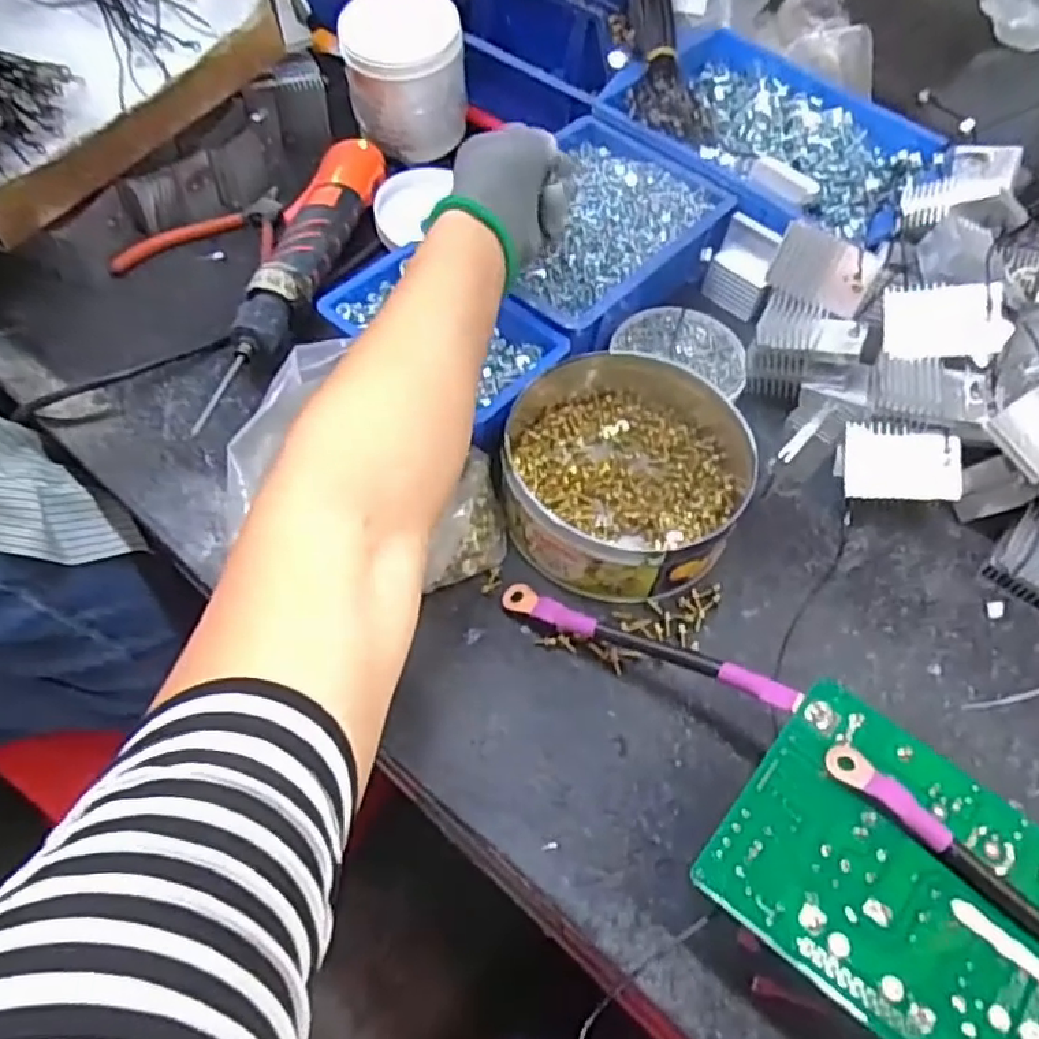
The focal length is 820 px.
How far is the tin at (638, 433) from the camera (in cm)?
51.6
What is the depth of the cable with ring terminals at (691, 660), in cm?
43.9
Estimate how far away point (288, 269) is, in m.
0.565
